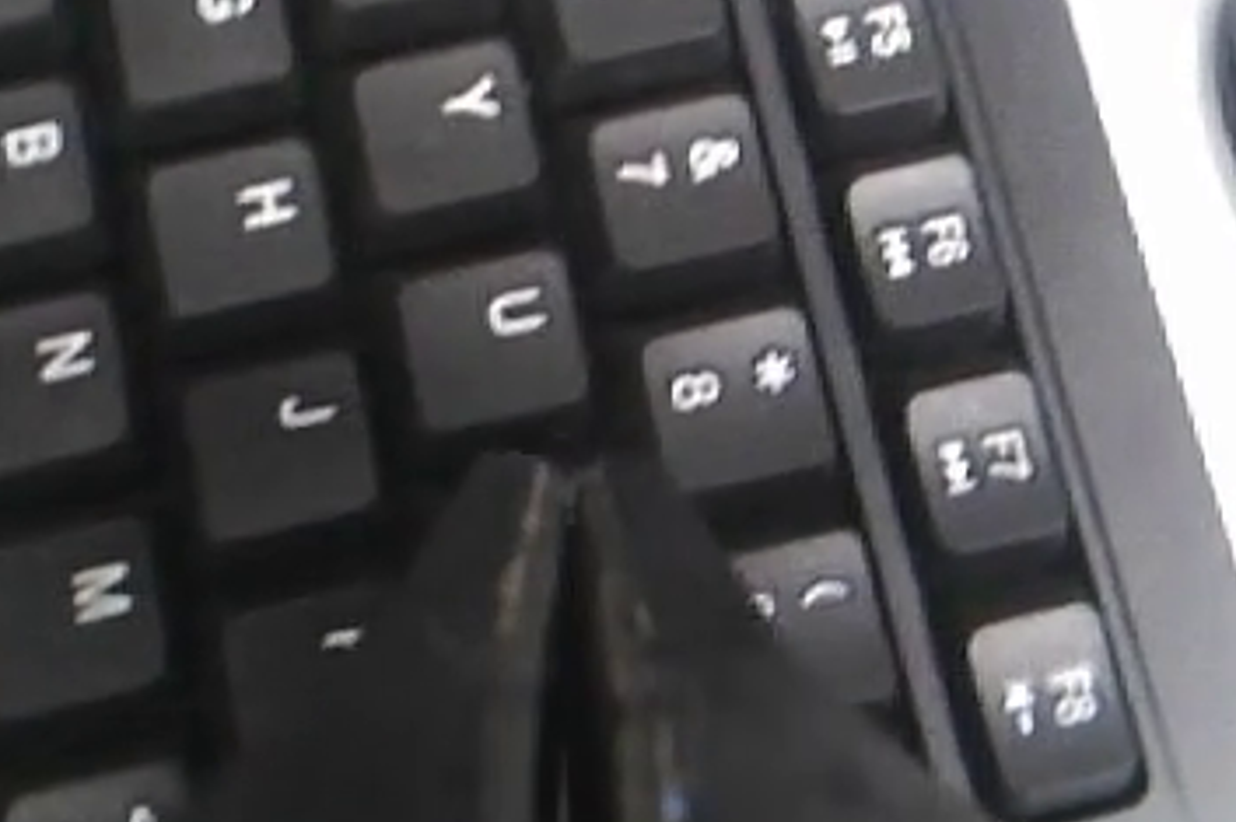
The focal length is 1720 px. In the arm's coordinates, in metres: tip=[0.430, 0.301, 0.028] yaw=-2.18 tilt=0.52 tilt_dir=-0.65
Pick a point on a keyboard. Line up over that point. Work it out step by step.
Keyboard: pixel (187, 1)
Where the gripper would land: (556, 641)
Gap right in the image ~ -0.033 m
Gap up in the image ~ 0.054 m
Image right, in the arm's axes = (cos(yaw), sin(yaw)) = (cos(-2.18), sin(-2.18)) = (-0.572, -0.820)
Image up, in the arm's axes = (-sin(yaw), cos(yaw)) = (0.820, -0.572)
Move = gap right * image right + gap up * image up = -0.033 * (-0.572, -0.820) + 0.054 * (0.820, -0.572) = (0.063, -0.004) m
Target = tip + move = (0.430, 0.301) + (0.063, -0.004) = (0.493, 0.297) m
Length of the move = sqrt(0.063**2 + (-0.004)**2) = 0.063 m
Lined up already (within 0.02 m)? 0.063 >= 0.02, so no
